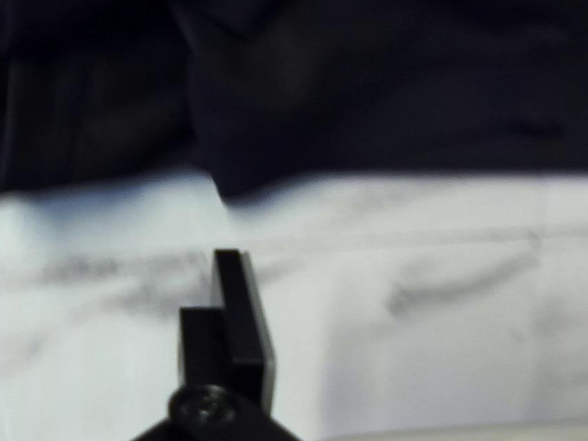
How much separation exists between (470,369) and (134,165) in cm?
18.9

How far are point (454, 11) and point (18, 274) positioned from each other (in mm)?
210

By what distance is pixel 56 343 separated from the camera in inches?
12.09

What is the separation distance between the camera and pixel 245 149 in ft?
0.94

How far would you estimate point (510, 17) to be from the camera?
314mm

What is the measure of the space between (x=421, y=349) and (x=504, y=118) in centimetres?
10.9

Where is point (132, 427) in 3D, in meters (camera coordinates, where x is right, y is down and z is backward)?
(-0.075, 0.097, -0.323)

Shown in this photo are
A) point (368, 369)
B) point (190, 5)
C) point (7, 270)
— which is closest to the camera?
point (190, 5)

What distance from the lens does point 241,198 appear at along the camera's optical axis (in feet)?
0.97

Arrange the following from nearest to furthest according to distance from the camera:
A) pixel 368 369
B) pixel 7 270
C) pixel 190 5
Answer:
pixel 190 5, pixel 7 270, pixel 368 369

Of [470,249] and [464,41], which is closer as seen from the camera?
[464,41]

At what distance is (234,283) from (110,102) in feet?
0.52

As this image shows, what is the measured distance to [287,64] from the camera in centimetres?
28.8

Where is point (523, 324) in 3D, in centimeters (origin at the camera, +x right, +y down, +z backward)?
(10.4, 4.9, -36.0)

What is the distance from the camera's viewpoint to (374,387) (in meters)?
0.35

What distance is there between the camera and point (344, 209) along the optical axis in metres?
0.33

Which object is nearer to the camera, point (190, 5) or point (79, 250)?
point (190, 5)

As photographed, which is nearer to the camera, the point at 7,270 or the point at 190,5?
the point at 190,5

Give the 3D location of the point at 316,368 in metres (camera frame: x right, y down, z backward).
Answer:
(0.010, 0.069, -0.340)

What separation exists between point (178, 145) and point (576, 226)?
7.36 inches

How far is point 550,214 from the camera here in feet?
1.16

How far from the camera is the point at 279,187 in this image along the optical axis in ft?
1.05

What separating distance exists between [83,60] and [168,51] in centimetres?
3.4
